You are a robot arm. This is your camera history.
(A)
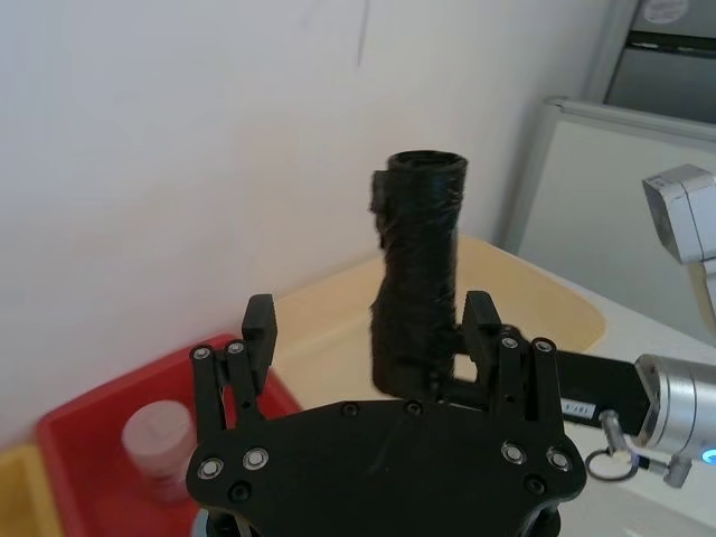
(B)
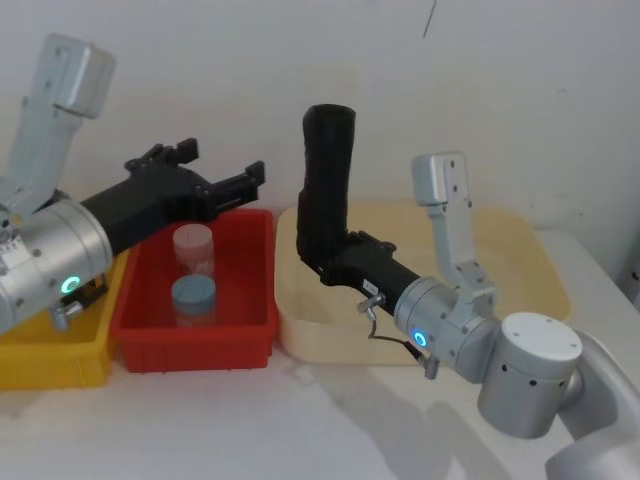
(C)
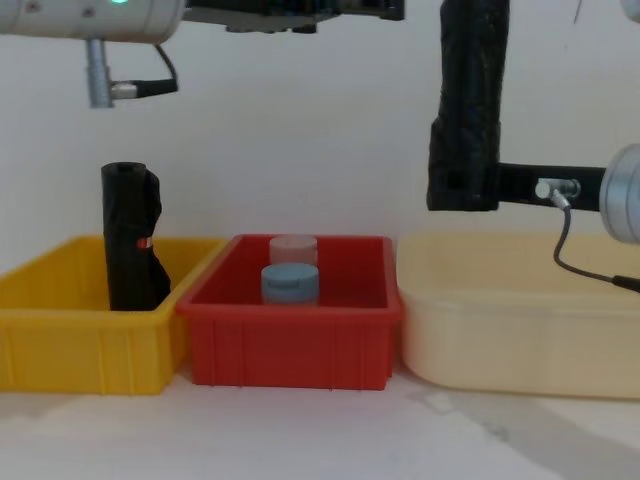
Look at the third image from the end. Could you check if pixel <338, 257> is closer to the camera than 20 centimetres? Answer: no
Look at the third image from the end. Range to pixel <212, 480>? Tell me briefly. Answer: Looks like 10.3 centimetres.
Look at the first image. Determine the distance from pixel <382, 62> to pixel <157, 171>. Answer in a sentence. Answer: That's roughly 25.8 centimetres.
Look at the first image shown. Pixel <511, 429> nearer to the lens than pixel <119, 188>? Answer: yes
